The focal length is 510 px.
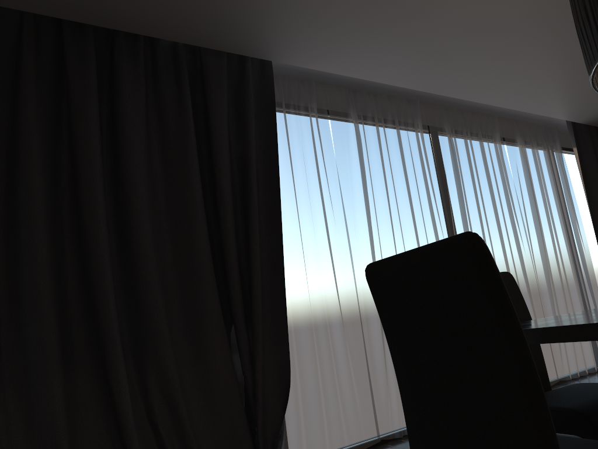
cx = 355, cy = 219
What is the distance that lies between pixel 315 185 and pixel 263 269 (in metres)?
0.80

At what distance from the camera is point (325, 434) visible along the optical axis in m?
3.26

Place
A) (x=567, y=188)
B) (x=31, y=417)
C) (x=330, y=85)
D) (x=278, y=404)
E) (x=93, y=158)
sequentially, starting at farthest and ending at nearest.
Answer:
(x=567, y=188), (x=330, y=85), (x=278, y=404), (x=93, y=158), (x=31, y=417)

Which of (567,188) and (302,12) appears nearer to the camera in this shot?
(302,12)

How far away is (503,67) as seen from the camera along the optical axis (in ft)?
12.4

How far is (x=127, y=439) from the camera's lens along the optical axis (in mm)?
2325

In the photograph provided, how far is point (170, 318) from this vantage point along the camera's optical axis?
109 inches

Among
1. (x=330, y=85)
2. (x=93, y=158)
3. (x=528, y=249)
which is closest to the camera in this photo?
(x=93, y=158)

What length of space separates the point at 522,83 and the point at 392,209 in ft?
4.75

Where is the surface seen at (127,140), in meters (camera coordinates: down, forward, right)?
(-0.43, 2.78, -1.24)

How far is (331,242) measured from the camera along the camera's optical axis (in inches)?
146

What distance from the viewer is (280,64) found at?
3619 mm

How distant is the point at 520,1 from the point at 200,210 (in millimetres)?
2201

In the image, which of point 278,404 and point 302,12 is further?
point 278,404

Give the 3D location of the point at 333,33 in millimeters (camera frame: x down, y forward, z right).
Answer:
(-1085, 3005, -126)

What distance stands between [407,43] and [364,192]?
1160 mm

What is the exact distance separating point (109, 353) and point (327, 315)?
1.50m

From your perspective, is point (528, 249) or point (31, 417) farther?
point (528, 249)

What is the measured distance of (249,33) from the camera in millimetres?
2875

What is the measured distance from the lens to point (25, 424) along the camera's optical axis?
85.9 inches

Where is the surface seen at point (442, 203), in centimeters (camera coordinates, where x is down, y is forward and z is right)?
(-14, 447, 76)

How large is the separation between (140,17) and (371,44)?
1324mm

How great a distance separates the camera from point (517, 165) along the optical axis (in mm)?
5369
